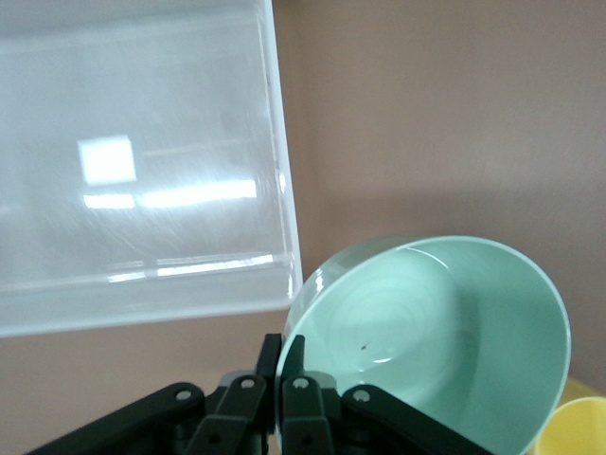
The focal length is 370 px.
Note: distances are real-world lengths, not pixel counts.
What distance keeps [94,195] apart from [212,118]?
0.13 metres

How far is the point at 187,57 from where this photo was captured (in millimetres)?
311

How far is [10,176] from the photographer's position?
0.32m

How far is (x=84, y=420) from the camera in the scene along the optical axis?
34.1 centimetres

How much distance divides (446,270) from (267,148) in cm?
19.1

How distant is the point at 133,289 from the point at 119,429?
24.7 centimetres

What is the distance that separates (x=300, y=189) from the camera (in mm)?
320

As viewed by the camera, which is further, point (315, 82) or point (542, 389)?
point (315, 82)

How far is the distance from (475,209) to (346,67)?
0.17 metres

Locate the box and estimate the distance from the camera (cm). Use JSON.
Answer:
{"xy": [143, 171], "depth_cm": 32.0}

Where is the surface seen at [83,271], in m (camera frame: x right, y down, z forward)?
(-0.201, 0.036, 0.329)

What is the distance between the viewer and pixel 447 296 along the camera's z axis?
18.8 centimetres

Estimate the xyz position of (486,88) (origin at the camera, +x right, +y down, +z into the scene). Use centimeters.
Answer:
(15.3, -12.2, 31.0)

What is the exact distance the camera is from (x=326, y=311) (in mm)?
189

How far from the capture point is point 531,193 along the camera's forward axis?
12.48 inches

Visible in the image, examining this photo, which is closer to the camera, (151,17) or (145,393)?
(151,17)

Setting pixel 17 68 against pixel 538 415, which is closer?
pixel 538 415

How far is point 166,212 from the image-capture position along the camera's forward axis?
32.3 cm

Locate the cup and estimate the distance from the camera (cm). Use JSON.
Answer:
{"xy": [579, 431], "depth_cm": 28.2}
